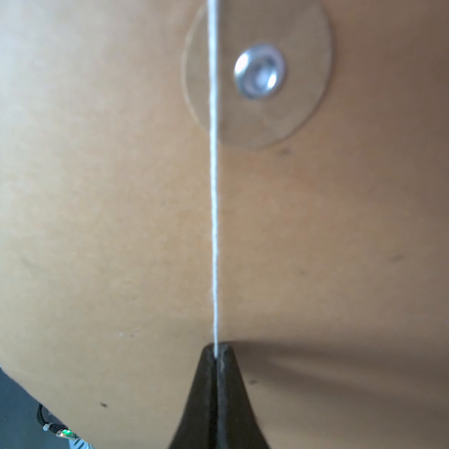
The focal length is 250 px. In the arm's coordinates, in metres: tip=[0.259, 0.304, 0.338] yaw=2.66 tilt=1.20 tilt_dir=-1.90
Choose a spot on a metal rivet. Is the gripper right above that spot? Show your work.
Metal rivet: at (259, 67)
Spot straight below the gripper: (216, 359)
Offset right in the image ~ 0.040 m
Offset up in the image ~ 0.028 m
Image right, in the arm's axes = (cos(yaw), sin(yaw)) = (cos(2.66), sin(2.66)) = (-0.886, 0.463)
Image up, in the arm's axes = (-sin(yaw), cos(yaw)) = (-0.463, -0.886)
Move = offset right * image right + offset up * image up = 0.040 * (-0.886, 0.463) + 0.028 * (-0.463, -0.886) = (-0.048, -0.006) m
New position = tip + move = (0.259, 0.304) + (-0.048, -0.006) = (0.211, 0.298) m
Distance to move = sqrt((-0.048)**2 + (-0.006)**2) = 0.048 m
Lined up (within 0.02 m)? 0.048 >= 0.02, so no
